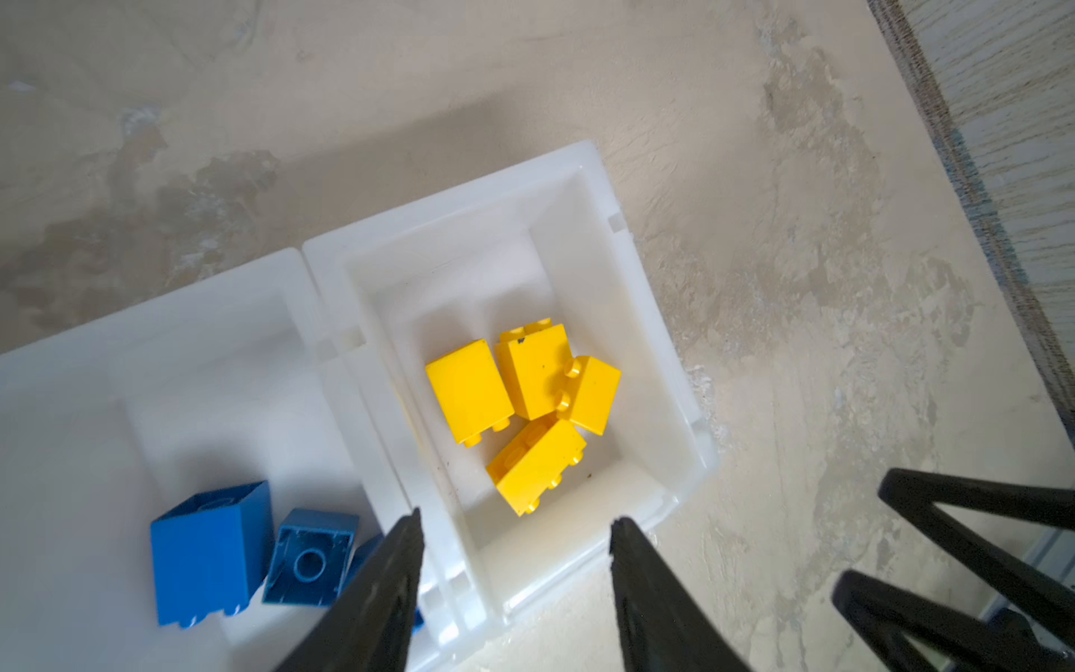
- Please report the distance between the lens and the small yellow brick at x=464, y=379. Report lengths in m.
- It's 0.176 m away.
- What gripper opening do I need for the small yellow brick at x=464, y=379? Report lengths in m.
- Looks like 0.030 m.
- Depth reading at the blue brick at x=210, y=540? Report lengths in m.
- 0.151 m.
